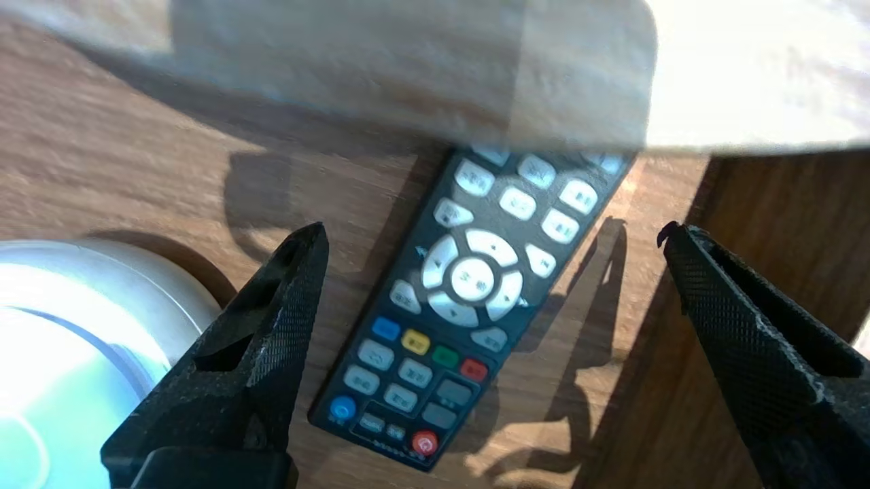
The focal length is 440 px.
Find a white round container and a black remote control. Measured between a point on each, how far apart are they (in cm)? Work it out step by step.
White round container: at (68, 339), depth ≈ 10.1 cm
Black remote control: at (468, 284), depth ≈ 13.1 cm
Gap across the image ≈ 9.6 cm
Depth gap = 13.1 − 10.1 = 3.0 cm
Distance = √(gap across the image² + depth gap²) = √(9.6² + 3.0²) = 10.1 cm
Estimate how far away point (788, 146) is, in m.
0.12
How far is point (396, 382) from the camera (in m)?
0.14
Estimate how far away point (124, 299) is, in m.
0.10
